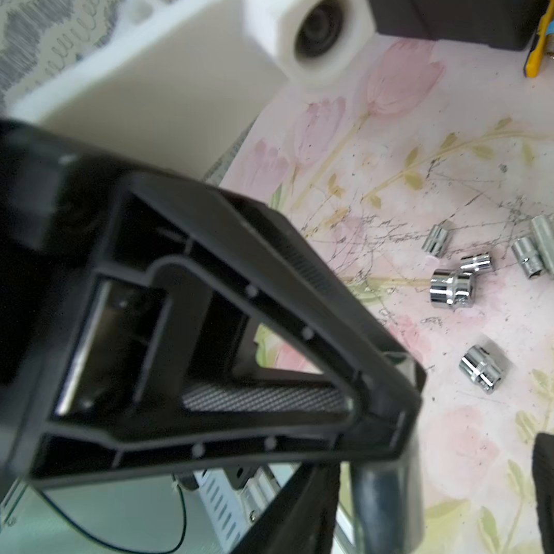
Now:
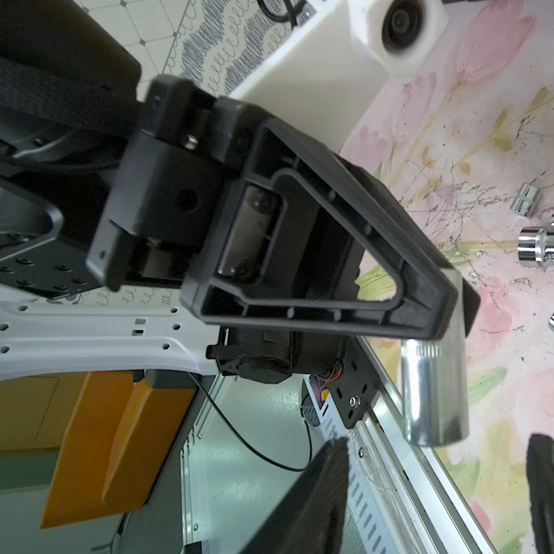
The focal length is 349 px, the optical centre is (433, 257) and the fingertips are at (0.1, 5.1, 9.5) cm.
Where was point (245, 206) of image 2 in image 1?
[101, 310]
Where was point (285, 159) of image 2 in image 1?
[166, 233]
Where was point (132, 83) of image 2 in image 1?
out of view
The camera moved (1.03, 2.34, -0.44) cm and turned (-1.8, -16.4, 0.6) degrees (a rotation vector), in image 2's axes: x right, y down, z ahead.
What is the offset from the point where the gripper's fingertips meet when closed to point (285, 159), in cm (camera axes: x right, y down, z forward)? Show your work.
In image 1: (166, 233)
Lens distortion: small
With the camera's turn undone = (166, 233) rotated by (1.8, 16.4, -0.6) degrees = (298, 228)
Shift in y = 228 − 159 = 69 px
Pixels from centre = 228 − 257 = -29 px
Depth = (focal length × move down − pixels from centre × move ahead) ÷ shift = (349 × 2.34 − (-29) × (-0.44)) ÷ 69 = (816.66 − 12.76) ÷ 69 = 803.9 ÷ 69 = 11.7 cm
Right of the camera ≈ -5.0 cm
Down from the camera ≈ -3.1 cm
Offset = (right, down, depth) − fingertips = (-5.0, -3.1, 11.7) − (0.1, 5.1, 9.5) = (-5.1, -8.2, 2.2) cm
Would the fingertips close on that exact spot? no
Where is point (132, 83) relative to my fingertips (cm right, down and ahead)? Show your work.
In image 1: out of view, so can't triangulate
Depth by eye ≈ 14.5 cm
Right of the camera ≈ -12.6 cm
Down from the camera ≈ -6.8 cm
Offset = (right, down, depth) − fingertips = (-12.6, -6.8, 14.5) − (0.1, 5.1, 9.5) = (-12.7, -11.9, 5.0) cm
Would the fingertips close on that exact spot? no
